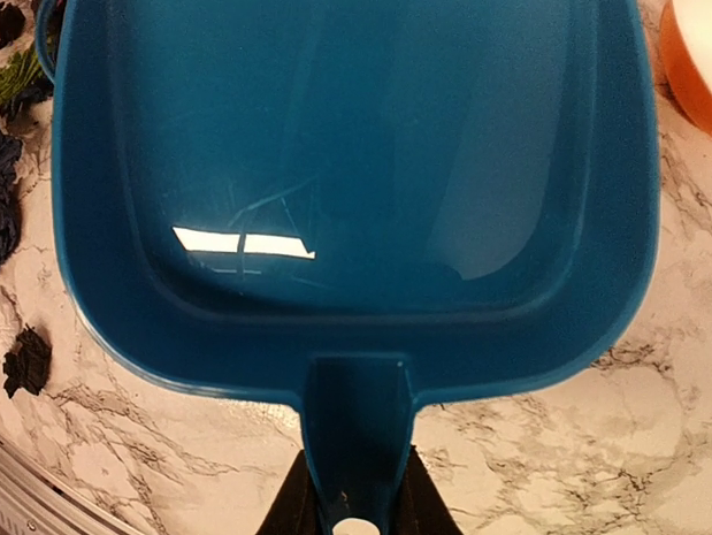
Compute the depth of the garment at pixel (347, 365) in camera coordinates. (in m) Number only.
no garment in view

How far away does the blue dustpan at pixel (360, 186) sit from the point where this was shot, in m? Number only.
0.080

